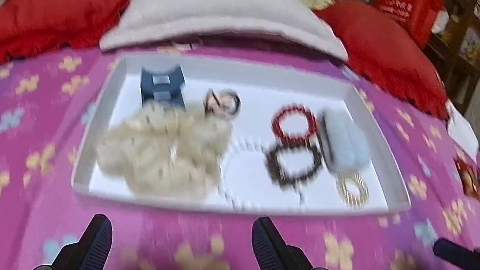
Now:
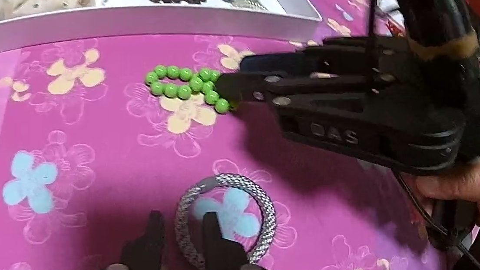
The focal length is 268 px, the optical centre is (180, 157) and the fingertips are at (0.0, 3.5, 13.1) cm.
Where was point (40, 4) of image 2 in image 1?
[165, 174]
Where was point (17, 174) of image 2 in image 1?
out of view
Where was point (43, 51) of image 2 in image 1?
[167, 225]
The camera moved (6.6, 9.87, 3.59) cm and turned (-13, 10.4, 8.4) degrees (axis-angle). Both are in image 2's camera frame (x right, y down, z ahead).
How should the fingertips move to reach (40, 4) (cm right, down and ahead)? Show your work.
Same point in image 1: (165, 174)
Lens distortion: too large to triangulate
Depth by eye ≈ 17.8 cm
Right of the camera ≈ -11.9 cm
Down from the camera ≈ -13.0 cm
Offset = (right, down, depth) − fingertips = (-11.9, -13.0, 17.8) − (0.0, 3.5, 13.1) = (-11.9, -16.5, 4.7) cm
If I closed now, would that point be between the fingertips? no
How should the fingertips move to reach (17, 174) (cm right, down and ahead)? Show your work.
Same point in image 1: out of view, so can't triangulate
Depth by eye ≈ 14.0 cm
Right of the camera ≈ -9.8 cm
Down from the camera ≈ 1.0 cm
Offset = (right, down, depth) − fingertips = (-9.8, 1.0, 14.0) − (0.0, 3.5, 13.1) = (-9.8, -2.5, 0.9) cm
If I closed now, would that point be between the fingertips? no
